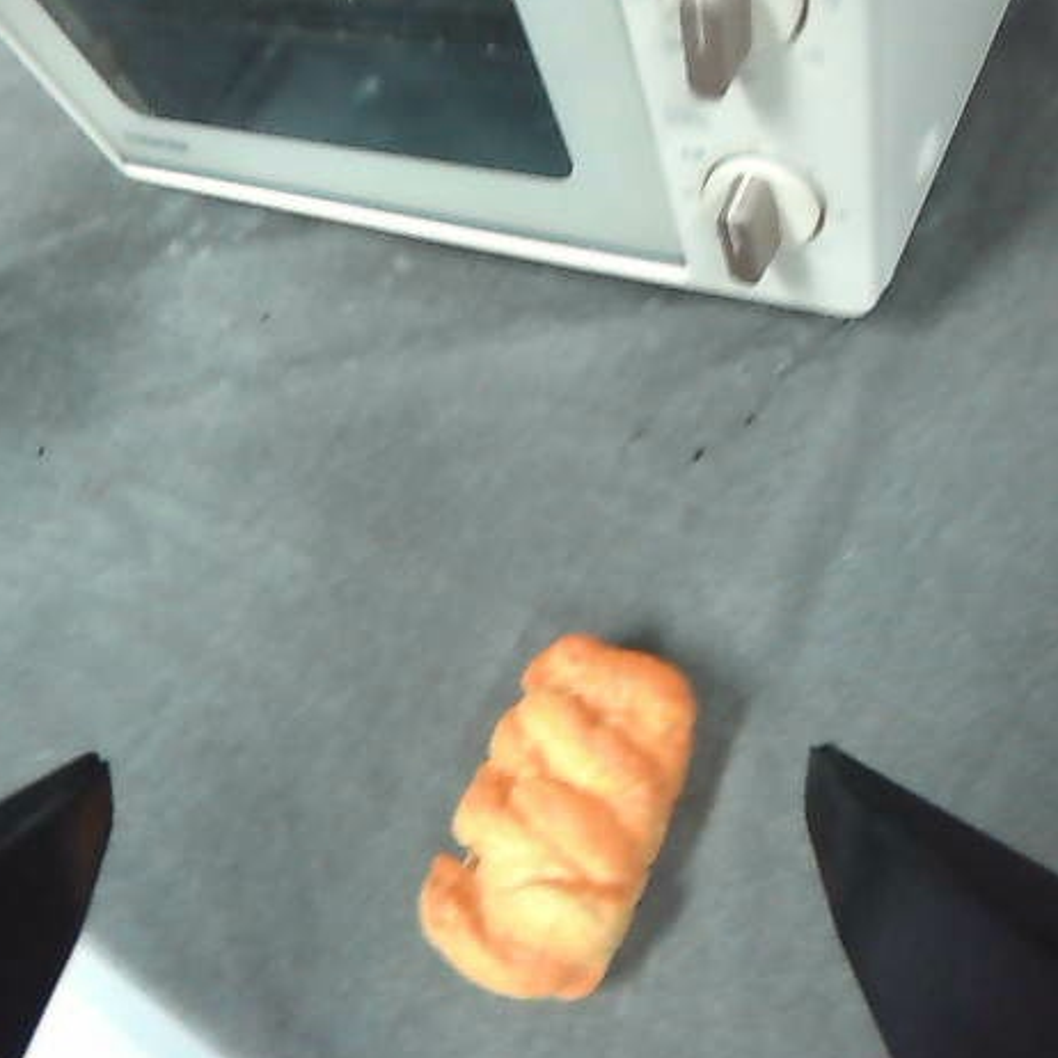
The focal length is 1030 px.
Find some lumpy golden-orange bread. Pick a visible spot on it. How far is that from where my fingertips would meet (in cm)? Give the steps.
Where the fingertips would meet: pixel (466, 782), depth ~ 12.3 cm
Lumpy golden-orange bread: pixel (564, 811), depth ~ 29.7 cm
Ahead = object depth - fingertip depth = 29.7 - 12.3 = 17.4 cm
Right of the fingertips ~ 3.0 cm
Down from the fingertips ~ 5.0 cm
Total distance = sqrt(ahead**2 + right**2 + down**2) = sqrt(17.4**2 + 3.0**2 + 5.0**2) = 18.4 cm
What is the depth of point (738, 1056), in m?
0.289
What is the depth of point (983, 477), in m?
0.331
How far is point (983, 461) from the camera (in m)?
0.333
